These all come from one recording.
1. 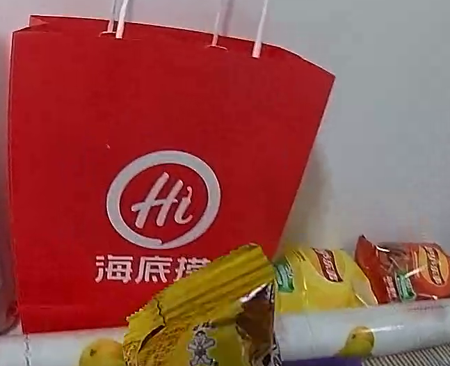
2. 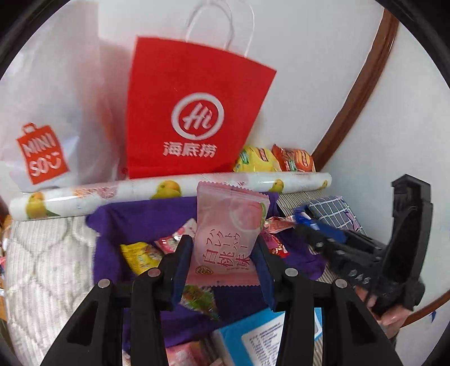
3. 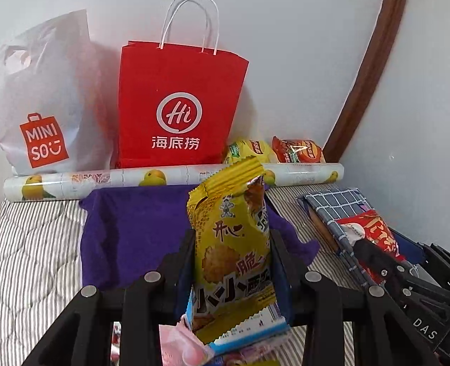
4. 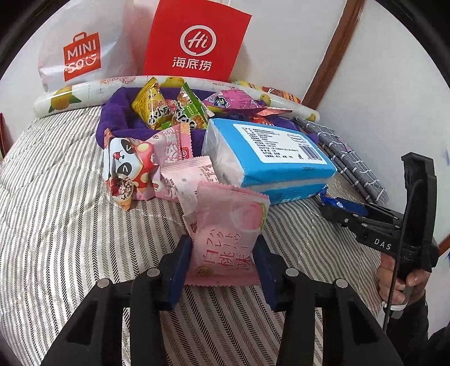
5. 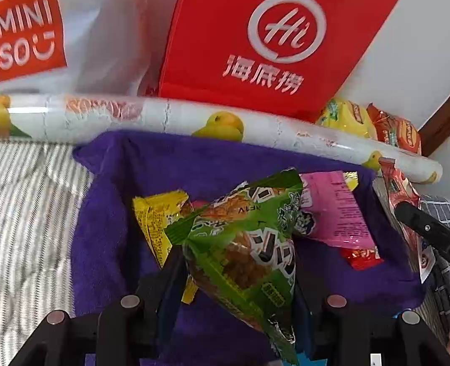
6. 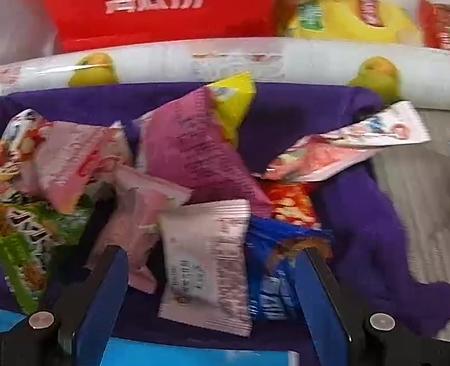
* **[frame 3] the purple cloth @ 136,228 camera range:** 0.342 meters
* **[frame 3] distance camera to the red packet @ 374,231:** 0.149 meters
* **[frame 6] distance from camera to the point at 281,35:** 0.321 meters
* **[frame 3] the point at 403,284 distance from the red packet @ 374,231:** 0.060 meters
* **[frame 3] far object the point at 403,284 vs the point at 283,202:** the point at 283,202
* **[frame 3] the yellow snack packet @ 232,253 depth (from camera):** 0.091 meters
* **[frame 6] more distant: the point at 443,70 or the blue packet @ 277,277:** the point at 443,70
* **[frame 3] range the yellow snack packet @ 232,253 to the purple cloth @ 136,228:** 0.298 meters
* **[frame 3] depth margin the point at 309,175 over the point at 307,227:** 0.094 meters
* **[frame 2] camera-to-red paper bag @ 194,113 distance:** 0.243 meters
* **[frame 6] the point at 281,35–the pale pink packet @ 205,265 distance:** 0.246 meters
